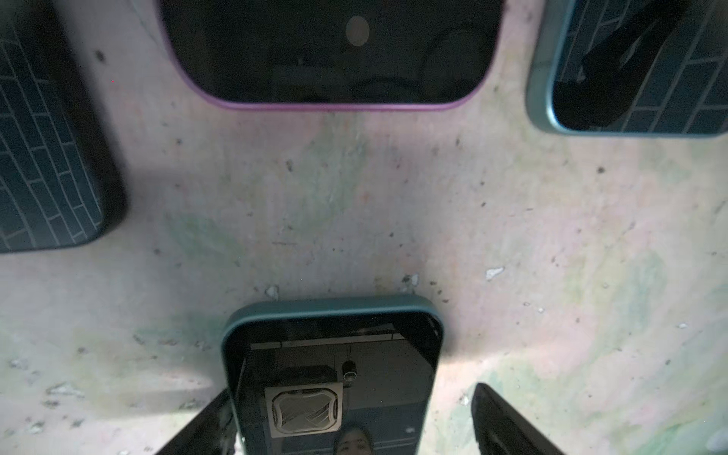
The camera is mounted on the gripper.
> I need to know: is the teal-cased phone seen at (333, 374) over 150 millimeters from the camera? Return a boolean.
false
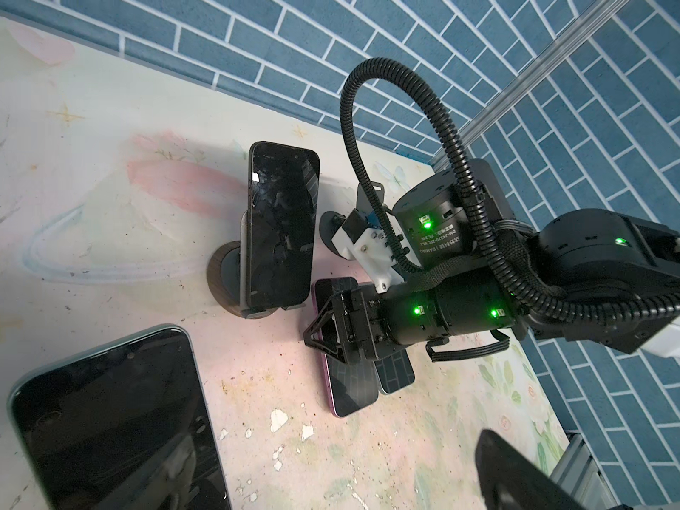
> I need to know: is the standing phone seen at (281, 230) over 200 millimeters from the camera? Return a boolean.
true
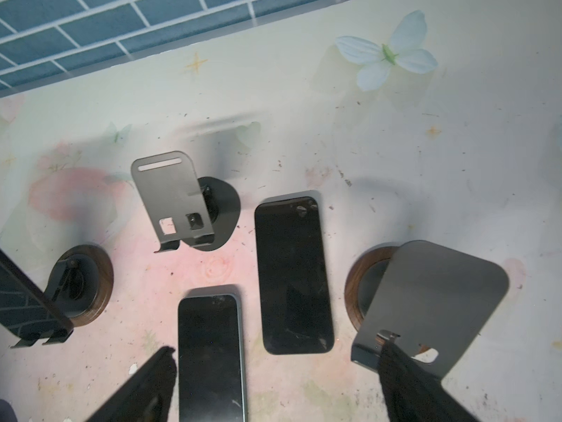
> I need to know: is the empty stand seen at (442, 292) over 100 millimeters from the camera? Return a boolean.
true
